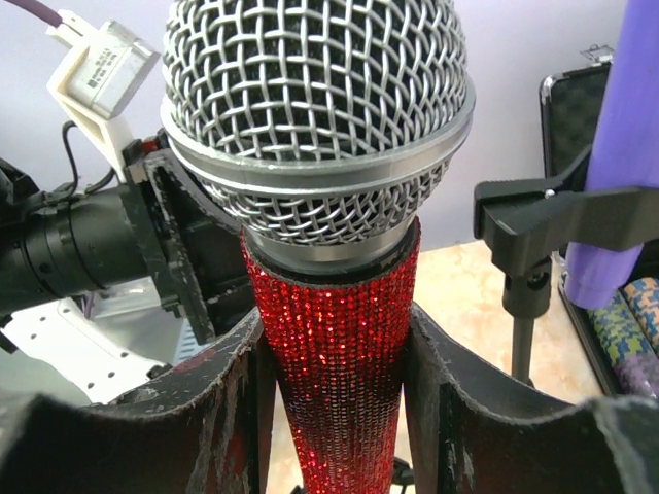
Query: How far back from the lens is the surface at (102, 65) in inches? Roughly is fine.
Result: 9 in
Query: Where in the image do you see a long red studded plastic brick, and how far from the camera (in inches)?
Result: not in the image
